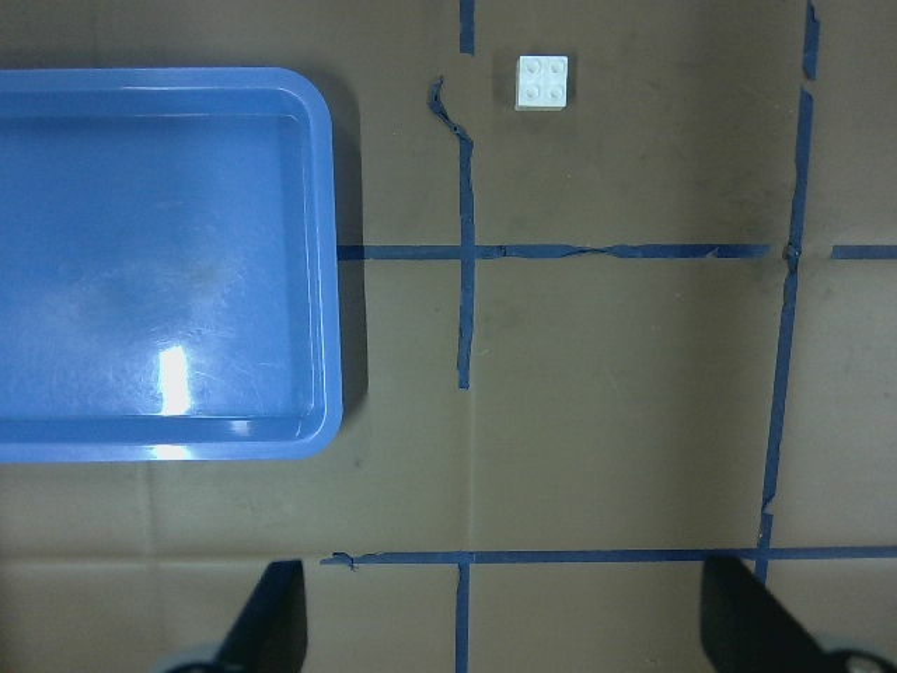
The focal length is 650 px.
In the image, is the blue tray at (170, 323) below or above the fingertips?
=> Above.
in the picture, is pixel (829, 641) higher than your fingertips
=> No.
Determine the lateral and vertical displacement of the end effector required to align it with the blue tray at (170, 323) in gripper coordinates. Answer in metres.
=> Left: 0.218 m and up: 0.032 m.
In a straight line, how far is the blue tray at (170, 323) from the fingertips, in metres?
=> 0.388 m.
